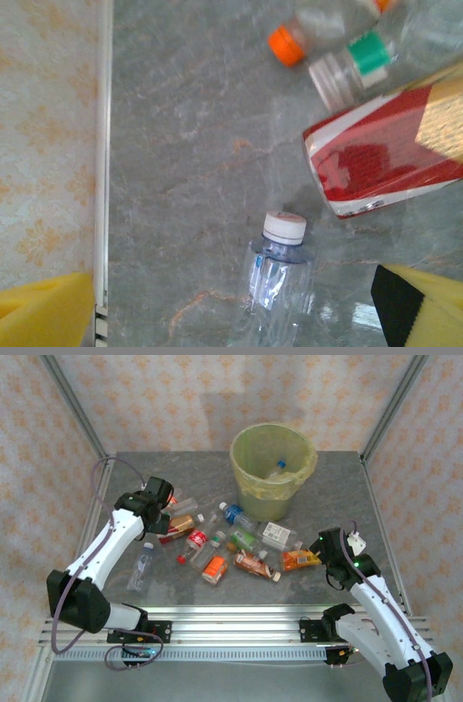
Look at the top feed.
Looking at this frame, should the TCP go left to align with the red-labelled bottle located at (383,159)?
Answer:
no
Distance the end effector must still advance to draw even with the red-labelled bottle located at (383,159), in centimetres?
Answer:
8.3 cm
